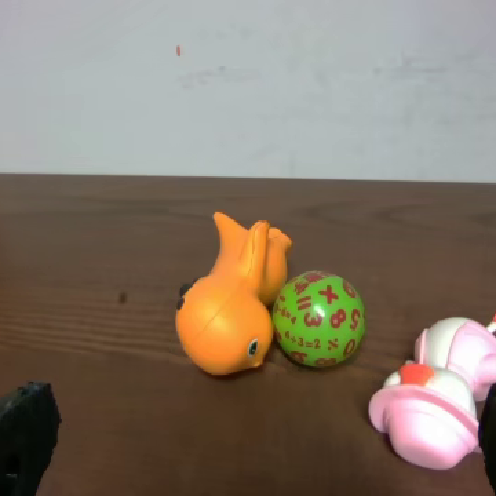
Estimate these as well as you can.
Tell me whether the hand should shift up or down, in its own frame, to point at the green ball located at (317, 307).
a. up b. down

b

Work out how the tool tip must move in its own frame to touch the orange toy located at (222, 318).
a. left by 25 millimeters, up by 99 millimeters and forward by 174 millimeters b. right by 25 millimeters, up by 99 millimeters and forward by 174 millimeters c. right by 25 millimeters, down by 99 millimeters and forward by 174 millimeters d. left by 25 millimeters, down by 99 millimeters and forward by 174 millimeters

d

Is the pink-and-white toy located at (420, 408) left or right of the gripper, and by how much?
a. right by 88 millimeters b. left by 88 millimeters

a

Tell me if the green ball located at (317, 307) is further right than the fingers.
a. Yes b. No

a

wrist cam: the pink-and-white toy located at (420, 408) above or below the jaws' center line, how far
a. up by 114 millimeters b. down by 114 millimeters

b

